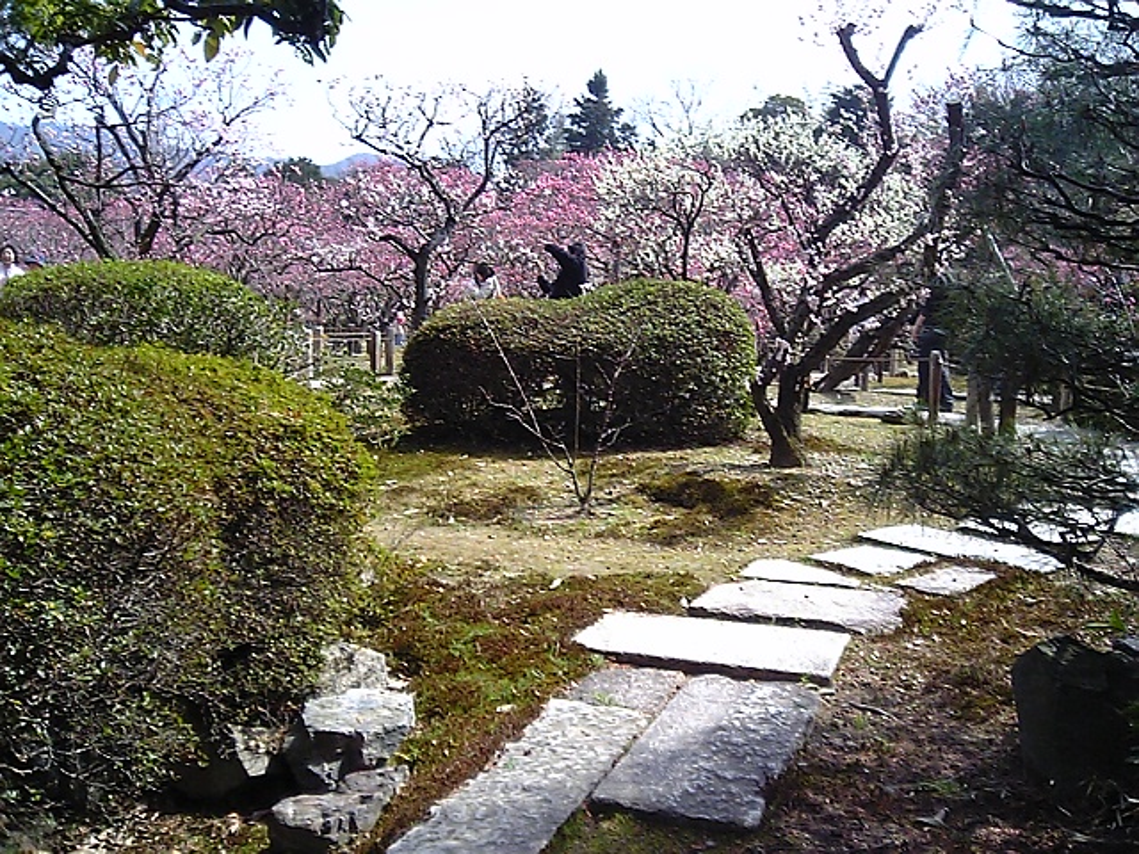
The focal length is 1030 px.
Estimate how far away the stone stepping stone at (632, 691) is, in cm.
301.6
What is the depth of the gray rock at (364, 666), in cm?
301.2
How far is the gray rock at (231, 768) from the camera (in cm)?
266.4
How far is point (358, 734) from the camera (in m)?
2.588
